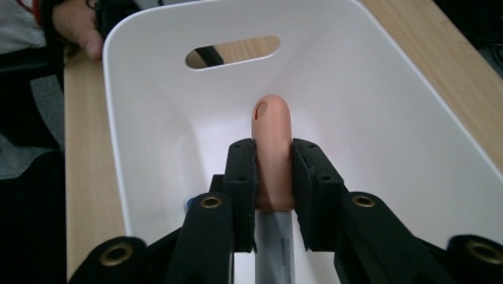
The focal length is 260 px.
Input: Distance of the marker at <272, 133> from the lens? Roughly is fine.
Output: From the viewpoint of this photo, the marker at <272, 133> is 10 centimetres away.
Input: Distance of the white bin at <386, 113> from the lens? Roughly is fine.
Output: From the viewpoint of this photo, the white bin at <386, 113> is 19 centimetres away.
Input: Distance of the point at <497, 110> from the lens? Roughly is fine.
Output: From the viewpoint of this photo, the point at <497, 110> is 36 centimetres away.
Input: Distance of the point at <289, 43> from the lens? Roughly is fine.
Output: From the viewpoint of this photo, the point at <289, 43> is 22 centimetres away.
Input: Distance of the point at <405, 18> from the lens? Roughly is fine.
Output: From the viewpoint of this photo, the point at <405, 18> is 42 centimetres away.
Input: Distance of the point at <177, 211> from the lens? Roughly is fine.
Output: From the viewpoint of this photo, the point at <177, 211> is 23 centimetres away.
